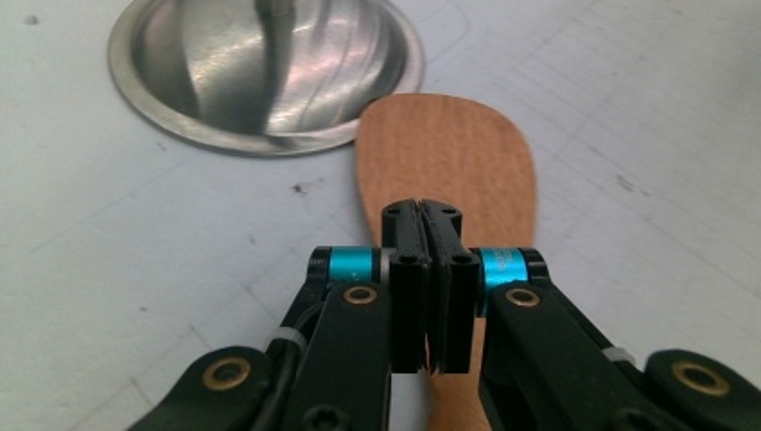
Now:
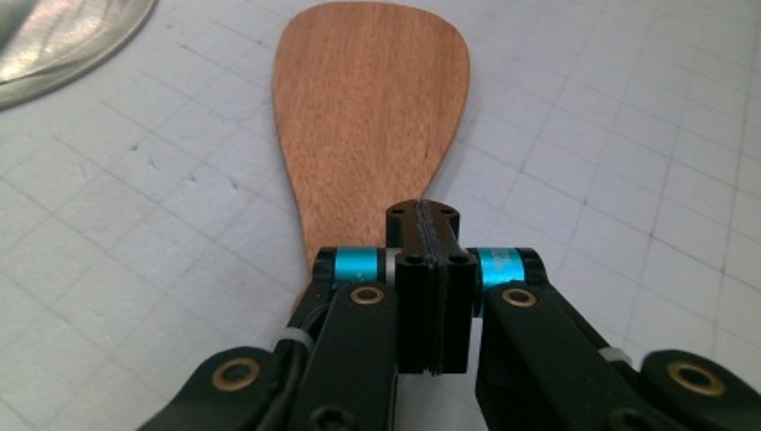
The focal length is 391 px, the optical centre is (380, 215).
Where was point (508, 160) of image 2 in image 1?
[743, 283]
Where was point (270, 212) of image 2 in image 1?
hidden
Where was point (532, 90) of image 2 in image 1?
[752, 218]
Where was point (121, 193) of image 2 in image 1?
hidden
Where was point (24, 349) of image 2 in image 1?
hidden
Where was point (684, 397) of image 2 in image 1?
on the gripper
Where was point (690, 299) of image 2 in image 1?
out of view
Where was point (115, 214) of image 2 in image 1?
hidden
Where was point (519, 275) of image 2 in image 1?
on the gripper
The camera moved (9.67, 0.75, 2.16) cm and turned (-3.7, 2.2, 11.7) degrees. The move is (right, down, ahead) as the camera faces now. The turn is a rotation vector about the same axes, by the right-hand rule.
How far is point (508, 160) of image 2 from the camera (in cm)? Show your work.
Same point in image 1: (743, 283)
Lens distortion: small
With the camera's turn undone = (743, 283) rotated by (3.7, -2.2, -11.7) degrees = (718, 185)
Disparity in x = 718 - 508 = 210 px
Pixels from centre = 718 - 380 = 338 px
Depth = (focal length × move right - pixels from centre × move ahead) / disparity = (391 × 9.67 - 338 × 2.16) / 210 = (3780.97 - 730.08) / 210 = 3050.89 / 210 = 14.5 cm
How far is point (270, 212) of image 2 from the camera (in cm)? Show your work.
Same point in image 1: hidden, so can't triangulate
Depth by eye ≈ 12.5 cm
